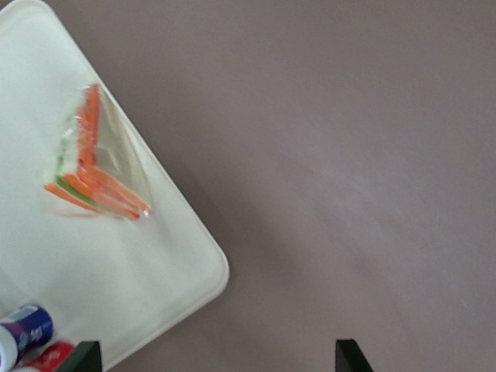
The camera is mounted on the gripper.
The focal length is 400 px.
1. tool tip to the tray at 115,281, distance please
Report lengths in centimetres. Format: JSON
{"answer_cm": 31.8}
